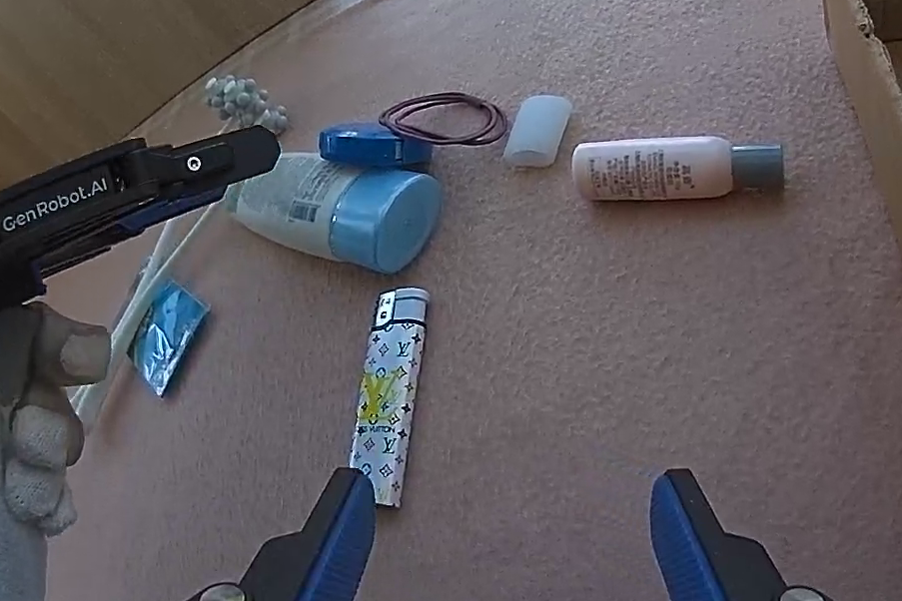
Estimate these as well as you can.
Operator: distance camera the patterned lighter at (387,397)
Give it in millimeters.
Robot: 215 millimeters
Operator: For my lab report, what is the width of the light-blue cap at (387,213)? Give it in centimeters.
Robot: 4.1 centimeters
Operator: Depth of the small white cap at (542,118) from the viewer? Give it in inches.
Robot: 9.2 inches
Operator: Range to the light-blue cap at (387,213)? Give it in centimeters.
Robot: 22.7 centimeters
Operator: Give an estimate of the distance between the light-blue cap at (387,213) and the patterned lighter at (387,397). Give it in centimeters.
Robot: 6.9 centimeters
